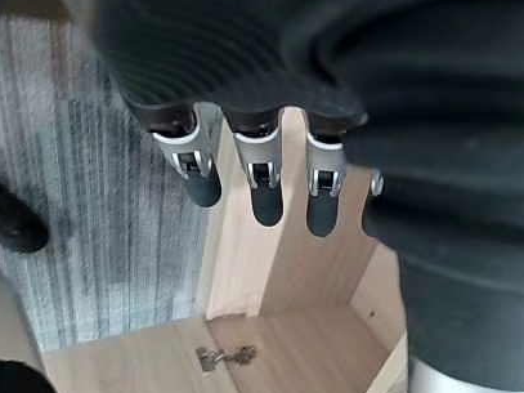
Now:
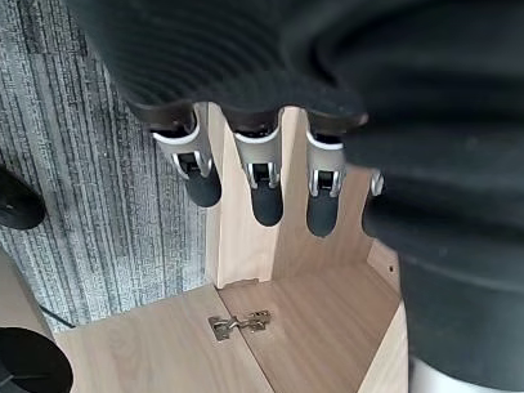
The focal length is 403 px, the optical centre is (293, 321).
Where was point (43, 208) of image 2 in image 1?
[47, 234]
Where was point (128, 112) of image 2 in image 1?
[141, 152]
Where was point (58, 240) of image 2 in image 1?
[58, 264]
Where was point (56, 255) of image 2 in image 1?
[53, 277]
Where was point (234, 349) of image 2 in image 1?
[219, 382]
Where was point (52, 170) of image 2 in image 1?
[62, 201]
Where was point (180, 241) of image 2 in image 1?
[175, 273]
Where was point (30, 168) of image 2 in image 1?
[40, 197]
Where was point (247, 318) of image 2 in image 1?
[234, 352]
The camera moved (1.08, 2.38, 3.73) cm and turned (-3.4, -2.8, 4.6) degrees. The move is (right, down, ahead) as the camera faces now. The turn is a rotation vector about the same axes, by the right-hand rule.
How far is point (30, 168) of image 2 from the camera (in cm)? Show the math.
In image 1: (40, 197)
Lens distortion: small
With the camera's turn undone = (40, 197) rotated by (3.4, 2.8, -4.6) degrees = (52, 194)
Parallax in y = 194 - 168 = 26 px
Pixels from centre = 194 - 321 = -127 px
Depth = (focal length · move down - pixels from centre · move ahead) / parallax = (403 · 2.38 - (-127) · 3.73) / 26 = (959.14 - (-473.71)) / 26 = 1432.85 / 26 = 55.1 cm
